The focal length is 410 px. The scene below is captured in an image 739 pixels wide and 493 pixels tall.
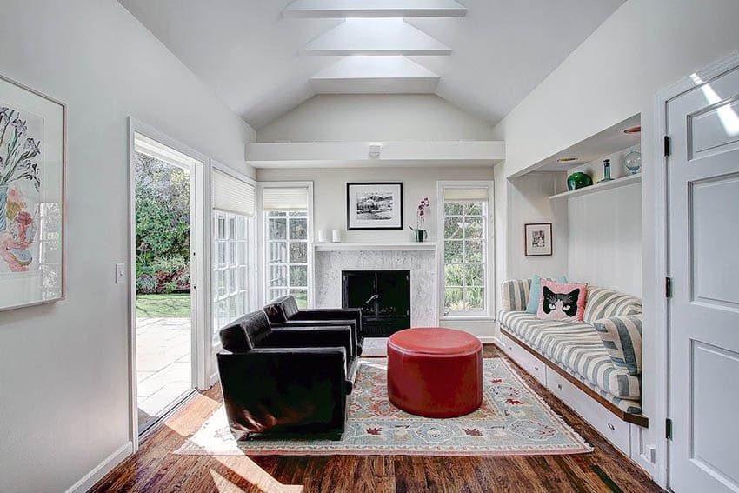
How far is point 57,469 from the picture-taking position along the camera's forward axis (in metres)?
1.97

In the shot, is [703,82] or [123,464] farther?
[123,464]

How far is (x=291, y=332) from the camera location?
3.29 metres

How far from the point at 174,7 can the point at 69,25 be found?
754mm

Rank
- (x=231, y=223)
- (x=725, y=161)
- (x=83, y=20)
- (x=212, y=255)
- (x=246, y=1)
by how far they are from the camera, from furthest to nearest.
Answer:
(x=231, y=223) → (x=212, y=255) → (x=246, y=1) → (x=83, y=20) → (x=725, y=161)

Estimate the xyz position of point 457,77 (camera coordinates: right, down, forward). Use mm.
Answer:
(923, -1763, 4320)

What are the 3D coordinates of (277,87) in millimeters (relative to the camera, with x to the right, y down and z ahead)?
(-962, -1669, 4336)

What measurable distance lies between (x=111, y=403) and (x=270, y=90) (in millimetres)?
3230

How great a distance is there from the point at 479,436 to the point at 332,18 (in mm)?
3335

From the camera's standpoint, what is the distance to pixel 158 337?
5.48 m

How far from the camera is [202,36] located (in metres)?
3.01

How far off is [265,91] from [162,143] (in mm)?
1702

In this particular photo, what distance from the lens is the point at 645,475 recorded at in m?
2.27

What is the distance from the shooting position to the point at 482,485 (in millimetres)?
2217

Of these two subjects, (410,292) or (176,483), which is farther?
(410,292)

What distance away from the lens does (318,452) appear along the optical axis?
2566 mm

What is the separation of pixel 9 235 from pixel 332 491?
1919 millimetres

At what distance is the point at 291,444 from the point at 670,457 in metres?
2.13

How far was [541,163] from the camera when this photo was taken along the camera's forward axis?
3947 millimetres

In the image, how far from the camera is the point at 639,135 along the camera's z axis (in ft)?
10.3

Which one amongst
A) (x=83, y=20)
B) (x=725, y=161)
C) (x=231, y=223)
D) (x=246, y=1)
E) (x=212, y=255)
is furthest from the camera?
(x=231, y=223)

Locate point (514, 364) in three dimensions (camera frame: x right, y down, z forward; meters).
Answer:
(1.52, 1.24, 4.34)

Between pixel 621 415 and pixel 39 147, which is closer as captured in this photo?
pixel 39 147
